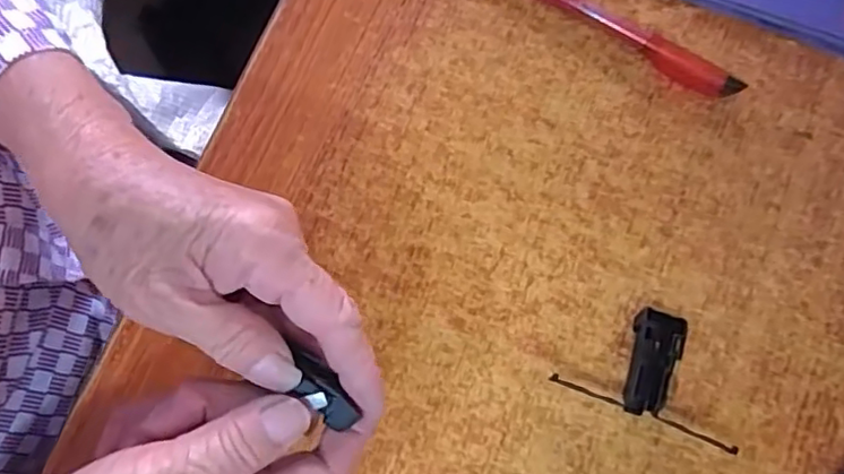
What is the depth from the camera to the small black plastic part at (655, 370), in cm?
30.8
